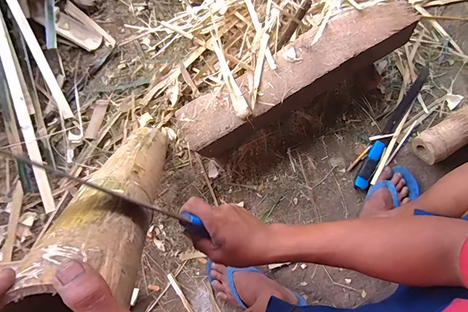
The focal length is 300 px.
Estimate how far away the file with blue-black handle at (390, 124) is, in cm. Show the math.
Endpoints: (421, 69), (357, 189)
Physical span ≈ 35.8 cm
Span in pixels = √((421 - 357)² + (189 - 69)²) = 136 px
Depth = focal length · physical span / span in pixels = 300 · 35.8 / 136 = 79.0 cm
